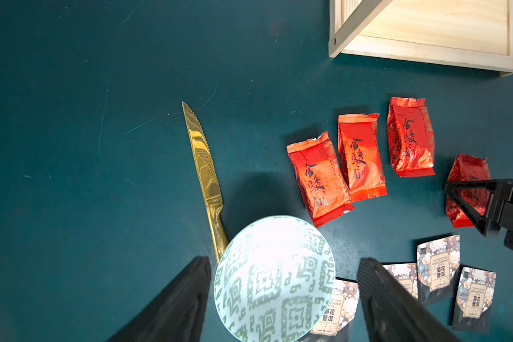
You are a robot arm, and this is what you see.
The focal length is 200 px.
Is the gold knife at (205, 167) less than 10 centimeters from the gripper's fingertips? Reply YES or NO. NO
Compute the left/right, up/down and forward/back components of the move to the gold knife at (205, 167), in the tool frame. 9.0 centimeters left / 2.9 centimeters down / 13.8 centimeters forward
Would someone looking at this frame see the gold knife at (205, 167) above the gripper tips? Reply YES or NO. YES
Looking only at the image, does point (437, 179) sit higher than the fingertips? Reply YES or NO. YES
